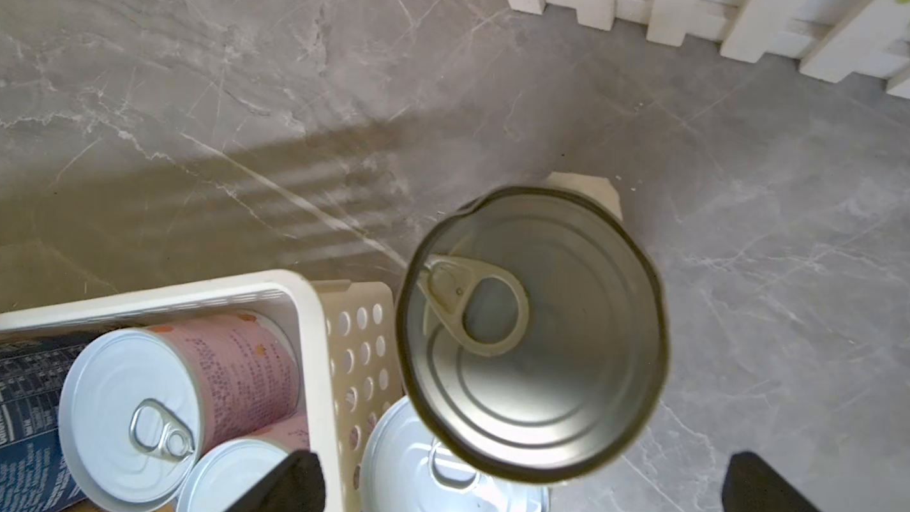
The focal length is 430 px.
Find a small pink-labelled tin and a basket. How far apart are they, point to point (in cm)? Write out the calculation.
Small pink-labelled tin: at (177, 387), depth ≈ 18.8 cm
Basket: at (338, 315), depth ≈ 16.9 cm
Difference across the image ≈ 8.5 cm
Depth difference = 18.8 - 16.9 = 1.9 cm
Distance = √(difference across the image² + depth difference²) = √(8.5² + 1.9²) = 8.7 cm
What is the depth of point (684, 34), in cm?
20.4
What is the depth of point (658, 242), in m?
0.21
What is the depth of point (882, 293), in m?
0.19
